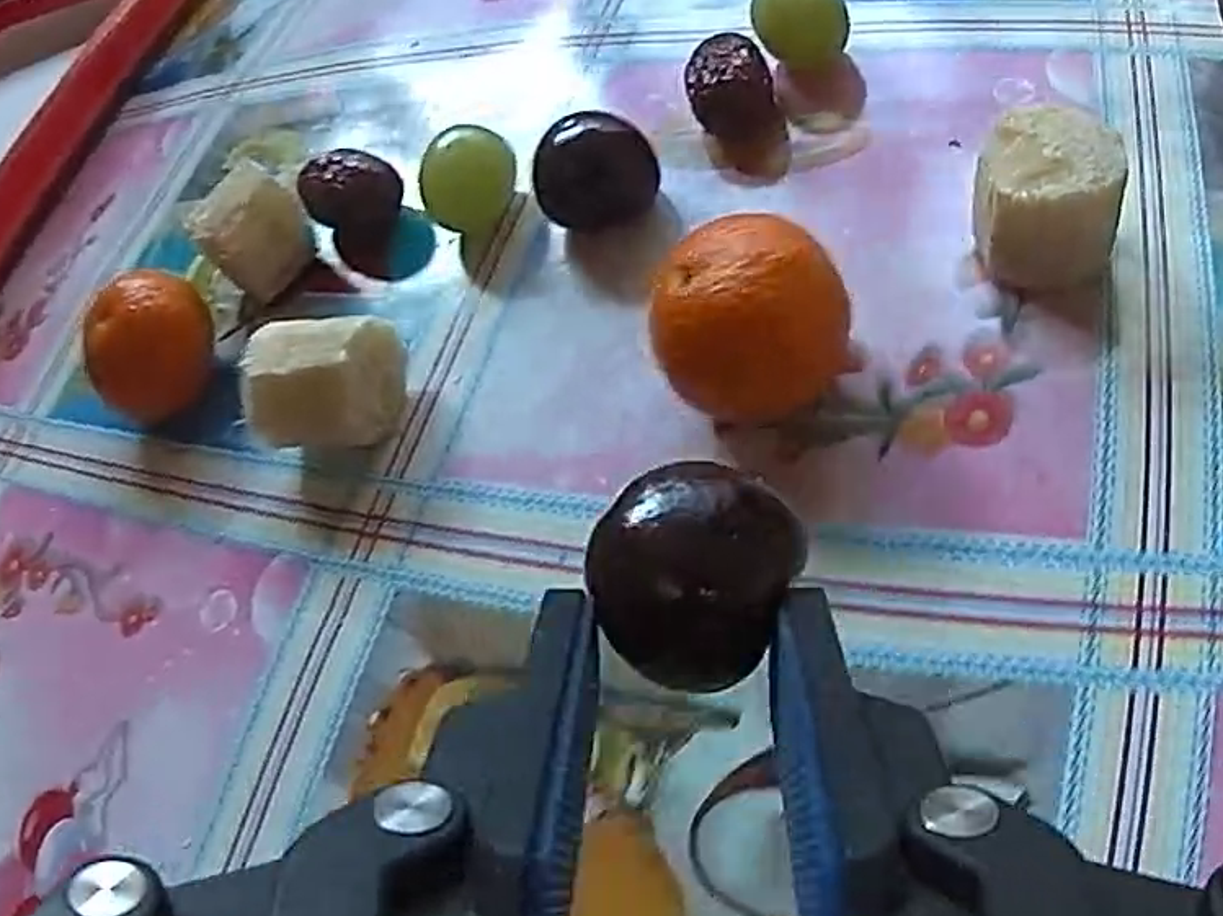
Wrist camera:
If you edit the photo so the green grape at 464,175 and the orange at 747,293 trade places, would the orange at 747,293 then be on the left or right of the green grape at 464,175?
=> left
To help someone find the orange at 747,293, should I tell them to look right of the green grape at 464,175 in the image?
=> yes
